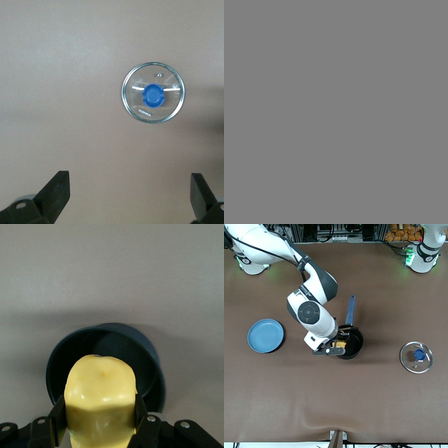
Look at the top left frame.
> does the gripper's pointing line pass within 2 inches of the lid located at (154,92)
nope
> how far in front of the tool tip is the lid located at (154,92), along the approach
36.6 centimeters
